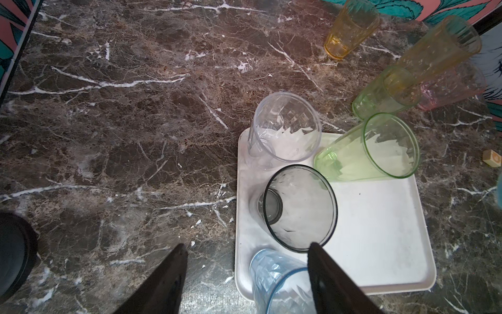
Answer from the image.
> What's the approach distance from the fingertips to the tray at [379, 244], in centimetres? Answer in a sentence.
Looking down the gripper's axis, the fingertips are behind the tray at [379, 244] by 16.3 cm.
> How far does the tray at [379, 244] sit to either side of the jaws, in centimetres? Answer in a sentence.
Measured left/right from the fingertips, the tray at [379, 244] sits 25.4 cm to the right.
